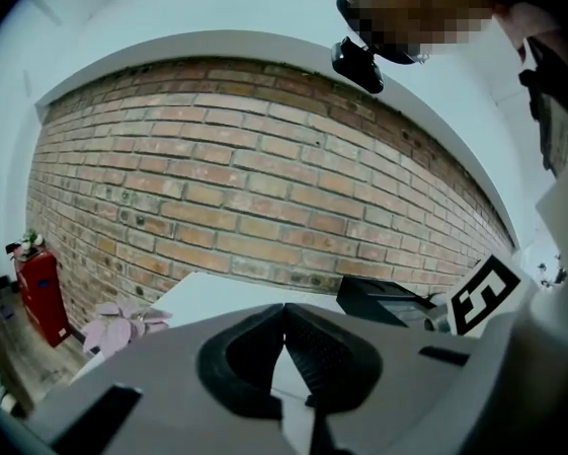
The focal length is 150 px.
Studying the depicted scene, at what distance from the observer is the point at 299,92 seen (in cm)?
38.6

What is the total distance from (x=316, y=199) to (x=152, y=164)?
0.493 m

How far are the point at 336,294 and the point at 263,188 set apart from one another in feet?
1.257

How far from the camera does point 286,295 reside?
382 mm

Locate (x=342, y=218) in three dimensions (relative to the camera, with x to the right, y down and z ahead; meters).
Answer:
(0.171, -0.027, 0.428)

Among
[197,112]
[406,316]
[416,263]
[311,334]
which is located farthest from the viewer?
[416,263]

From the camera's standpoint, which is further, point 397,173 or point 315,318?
point 397,173

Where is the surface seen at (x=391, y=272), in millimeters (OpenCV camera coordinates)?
(380, 157, 465)

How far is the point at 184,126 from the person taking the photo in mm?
354

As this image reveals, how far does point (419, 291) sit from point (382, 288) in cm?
37.1

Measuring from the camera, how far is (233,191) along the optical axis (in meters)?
0.385

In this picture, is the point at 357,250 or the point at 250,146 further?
the point at 357,250

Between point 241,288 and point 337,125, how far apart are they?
54.5cm

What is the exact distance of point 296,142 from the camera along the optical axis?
15.66 inches

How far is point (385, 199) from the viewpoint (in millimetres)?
443

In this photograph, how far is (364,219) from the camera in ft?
1.435

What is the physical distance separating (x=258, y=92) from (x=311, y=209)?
1.283 feet

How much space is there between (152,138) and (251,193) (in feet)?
1.214

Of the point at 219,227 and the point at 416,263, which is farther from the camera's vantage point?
the point at 416,263

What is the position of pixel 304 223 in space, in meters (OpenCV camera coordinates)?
(0.055, -0.011, 0.414)

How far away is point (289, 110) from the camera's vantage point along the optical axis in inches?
15.29

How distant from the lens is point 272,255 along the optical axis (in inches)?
16.09

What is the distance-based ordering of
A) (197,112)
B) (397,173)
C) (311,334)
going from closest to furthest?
1. (311,334)
2. (197,112)
3. (397,173)
